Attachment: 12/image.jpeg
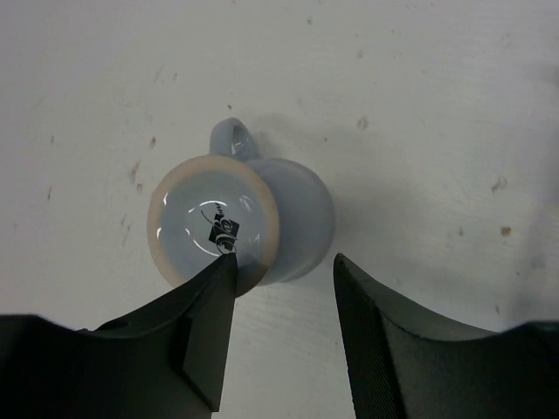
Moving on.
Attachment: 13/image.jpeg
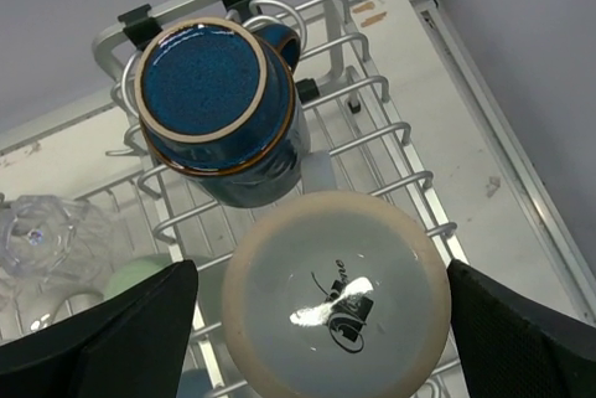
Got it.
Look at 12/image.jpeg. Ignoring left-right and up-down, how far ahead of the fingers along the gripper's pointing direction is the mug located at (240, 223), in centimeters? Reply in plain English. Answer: About 1.0 cm, forward only.
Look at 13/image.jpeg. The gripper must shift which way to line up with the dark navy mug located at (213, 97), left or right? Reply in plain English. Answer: Left!
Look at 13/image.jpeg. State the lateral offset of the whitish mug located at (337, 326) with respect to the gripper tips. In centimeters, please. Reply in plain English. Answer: Close to 0.6 cm to the right.
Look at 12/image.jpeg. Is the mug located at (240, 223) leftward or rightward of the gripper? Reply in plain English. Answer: Easy: left.
